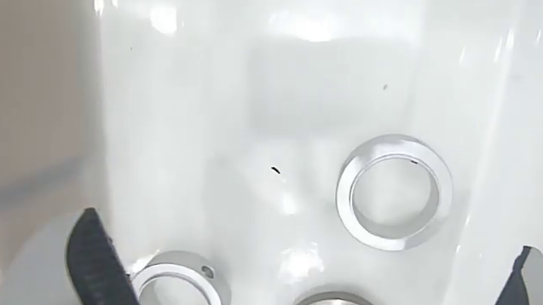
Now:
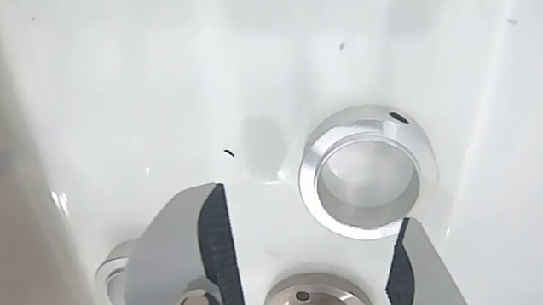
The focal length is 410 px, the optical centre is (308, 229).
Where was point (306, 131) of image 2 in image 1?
[345, 152]
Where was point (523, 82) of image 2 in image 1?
[521, 120]
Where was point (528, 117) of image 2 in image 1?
[526, 149]
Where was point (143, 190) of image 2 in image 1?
[193, 200]
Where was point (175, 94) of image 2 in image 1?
[238, 115]
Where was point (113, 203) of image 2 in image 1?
[162, 211]
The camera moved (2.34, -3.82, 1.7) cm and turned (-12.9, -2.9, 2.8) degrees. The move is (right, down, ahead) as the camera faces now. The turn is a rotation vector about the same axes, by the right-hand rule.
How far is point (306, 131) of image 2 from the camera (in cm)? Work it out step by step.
Match in image 1: (345, 152)
Lens distortion: small
With the camera's turn undone = (345, 152) rotated by (12.9, 2.9, -2.8) degrees = (363, 47)
Shift in y = 47 - 131 = -84 px
Pixels from centre = 47 - 229 = -182 px
Depth = (focal length * move down - pixels from centre * move ahead) / shift = (410 * (-3.82) - (-182) * 1.7) / (-84) = (-1566.2 - (-309.4)) / (-84) = -1256.8 / (-84) = 15.0 cm
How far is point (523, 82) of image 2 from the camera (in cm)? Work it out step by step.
Match in image 1: (521, 120)
Lens distortion: small
With the camera's turn undone = (521, 120) rotated by (12.9, 2.9, -2.8) degrees = (562, -5)
Shift in y = -5 - 82 = -87 px
Pixels from centre = -5 - 229 = -234 px
Depth = (focal length * move down - pixels from centre * move ahead) / shift = (410 * (-3.82) - (-234) * 1.7) / (-87) = (-1566.2 - (-397.8)) / (-87) = -1168.4 / (-87) = 13.4 cm
